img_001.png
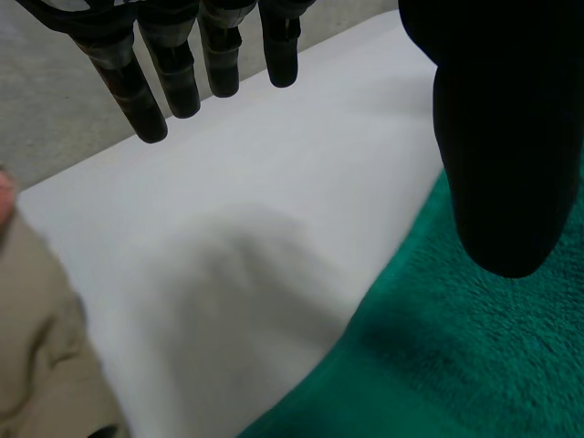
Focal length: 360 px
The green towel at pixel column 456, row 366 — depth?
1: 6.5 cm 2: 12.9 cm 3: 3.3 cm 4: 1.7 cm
2

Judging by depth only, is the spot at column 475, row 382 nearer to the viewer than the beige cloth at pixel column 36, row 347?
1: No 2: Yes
2

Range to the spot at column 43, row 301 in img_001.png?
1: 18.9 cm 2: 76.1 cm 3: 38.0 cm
1

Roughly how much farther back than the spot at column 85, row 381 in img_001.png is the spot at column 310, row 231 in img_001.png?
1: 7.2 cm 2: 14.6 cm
1

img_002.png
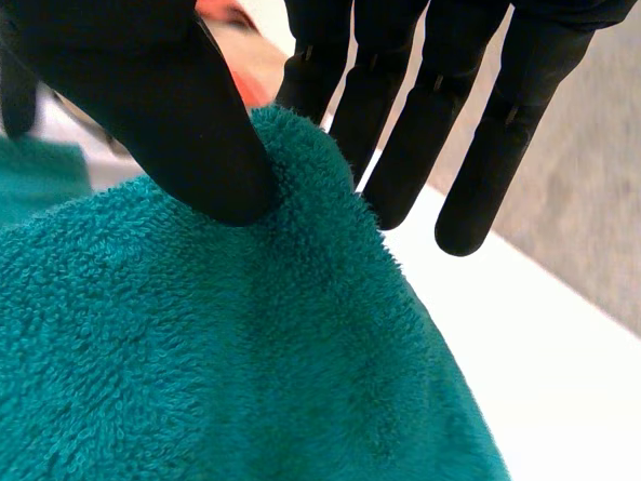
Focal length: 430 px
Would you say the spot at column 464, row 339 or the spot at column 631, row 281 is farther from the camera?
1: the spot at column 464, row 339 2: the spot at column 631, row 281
2

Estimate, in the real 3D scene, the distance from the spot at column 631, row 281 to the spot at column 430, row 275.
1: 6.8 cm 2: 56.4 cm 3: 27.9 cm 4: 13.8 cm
3

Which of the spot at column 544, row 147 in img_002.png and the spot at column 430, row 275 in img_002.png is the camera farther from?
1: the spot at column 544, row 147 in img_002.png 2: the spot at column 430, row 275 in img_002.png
1

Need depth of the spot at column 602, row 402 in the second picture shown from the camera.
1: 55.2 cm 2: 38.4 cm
2

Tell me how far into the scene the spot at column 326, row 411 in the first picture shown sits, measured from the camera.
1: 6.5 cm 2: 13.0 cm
2

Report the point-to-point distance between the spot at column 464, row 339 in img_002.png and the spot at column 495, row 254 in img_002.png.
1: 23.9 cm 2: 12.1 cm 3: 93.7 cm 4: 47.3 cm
1

